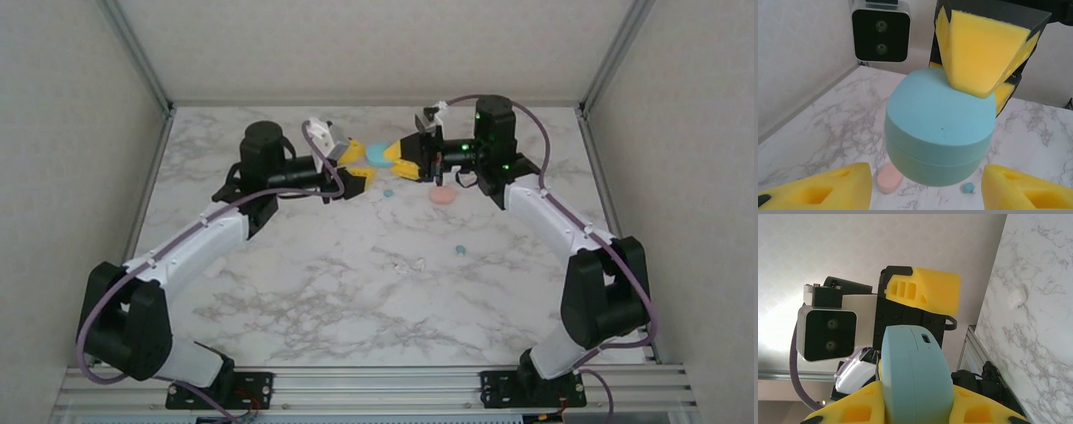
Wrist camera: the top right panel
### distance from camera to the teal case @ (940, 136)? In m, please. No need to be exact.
From the lens, the teal case @ (940, 136) is about 0.06 metres away.

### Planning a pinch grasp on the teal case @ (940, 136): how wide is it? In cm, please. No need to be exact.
The true width of the teal case @ (940, 136) is 4 centimetres.

